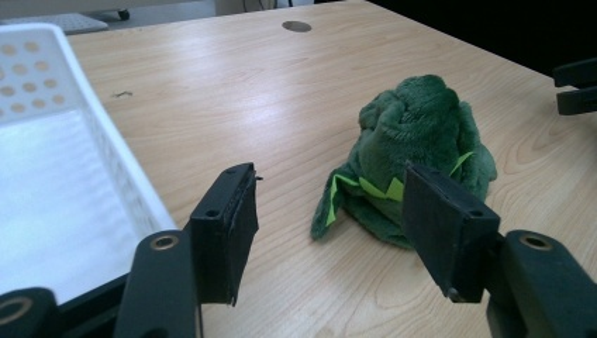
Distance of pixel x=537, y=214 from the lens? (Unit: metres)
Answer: about 0.250 metres
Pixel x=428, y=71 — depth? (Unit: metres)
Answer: about 0.432 metres
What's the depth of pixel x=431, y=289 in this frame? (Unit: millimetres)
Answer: about 192 millimetres
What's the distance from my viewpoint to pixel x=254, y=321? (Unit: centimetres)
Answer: about 16.7 centimetres
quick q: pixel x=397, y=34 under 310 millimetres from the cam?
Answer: no
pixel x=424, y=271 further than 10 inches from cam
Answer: no
